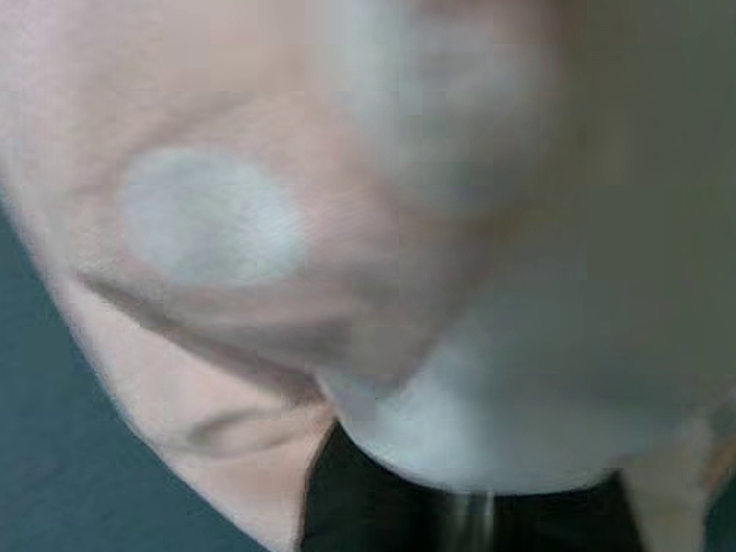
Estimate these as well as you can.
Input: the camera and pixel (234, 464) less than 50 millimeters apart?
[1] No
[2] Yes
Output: 1
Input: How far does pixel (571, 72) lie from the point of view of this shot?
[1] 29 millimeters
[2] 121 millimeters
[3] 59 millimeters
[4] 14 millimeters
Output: 3
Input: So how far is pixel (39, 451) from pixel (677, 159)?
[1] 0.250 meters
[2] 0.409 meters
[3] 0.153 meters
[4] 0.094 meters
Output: 1
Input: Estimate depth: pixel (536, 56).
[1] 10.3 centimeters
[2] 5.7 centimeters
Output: 2
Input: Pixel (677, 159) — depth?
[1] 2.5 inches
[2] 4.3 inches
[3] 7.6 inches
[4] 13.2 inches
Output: 1
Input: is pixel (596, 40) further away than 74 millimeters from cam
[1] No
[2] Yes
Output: 1
